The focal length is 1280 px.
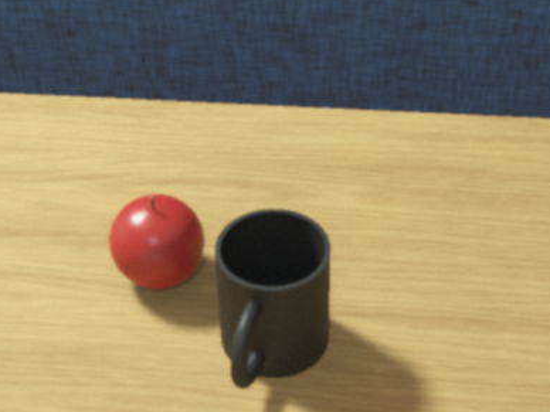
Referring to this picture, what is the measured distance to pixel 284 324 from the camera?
736 millimetres

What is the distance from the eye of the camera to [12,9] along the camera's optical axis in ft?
3.69

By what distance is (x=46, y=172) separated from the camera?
2.982ft

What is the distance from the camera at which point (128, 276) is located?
31.64 inches

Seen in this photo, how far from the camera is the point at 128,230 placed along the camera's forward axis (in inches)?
31.13

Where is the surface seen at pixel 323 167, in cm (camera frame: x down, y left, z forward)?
(-2.7, -3.4, 90.7)

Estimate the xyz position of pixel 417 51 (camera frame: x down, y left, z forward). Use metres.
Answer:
(-0.133, -0.123, 1.115)

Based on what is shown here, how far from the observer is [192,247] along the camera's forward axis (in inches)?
31.36

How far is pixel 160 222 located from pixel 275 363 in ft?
0.37

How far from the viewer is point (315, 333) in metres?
0.76

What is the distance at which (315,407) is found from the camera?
0.75 metres
